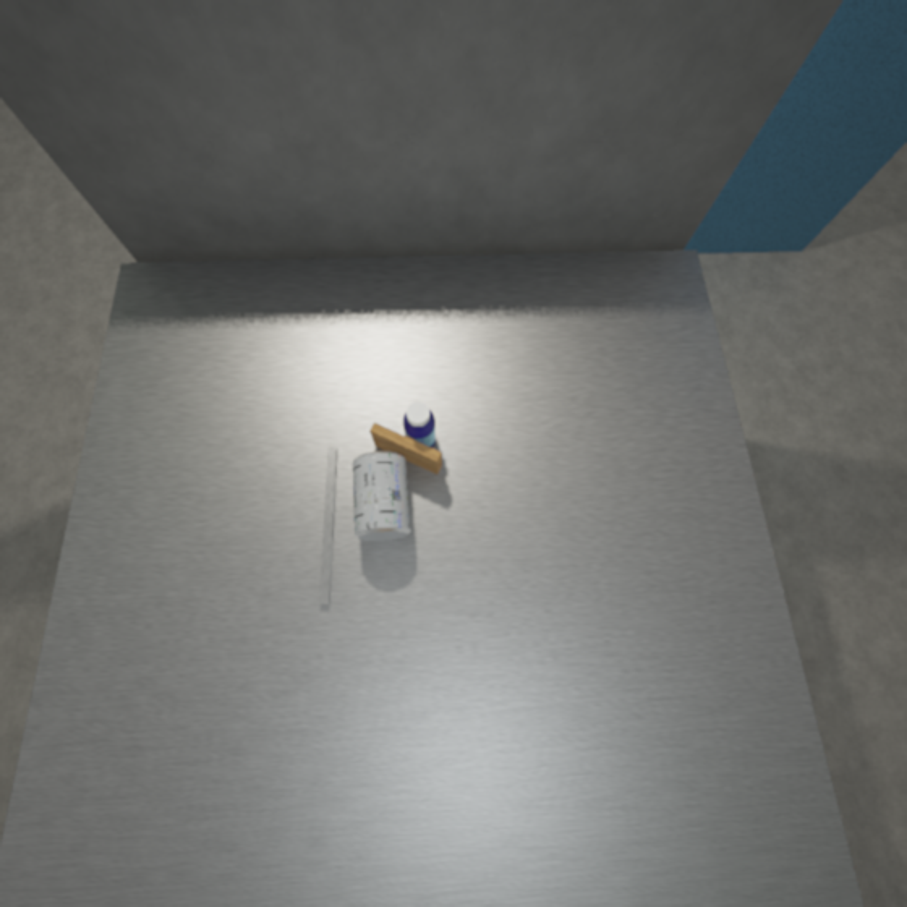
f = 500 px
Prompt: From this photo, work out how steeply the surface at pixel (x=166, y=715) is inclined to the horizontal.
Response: 0 degrees.

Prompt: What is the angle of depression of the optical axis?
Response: 71 degrees.

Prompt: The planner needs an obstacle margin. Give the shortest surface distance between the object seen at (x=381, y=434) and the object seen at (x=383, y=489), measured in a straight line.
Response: 0.7 centimetres.

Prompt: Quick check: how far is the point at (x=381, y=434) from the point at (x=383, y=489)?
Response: 8.2 centimetres.

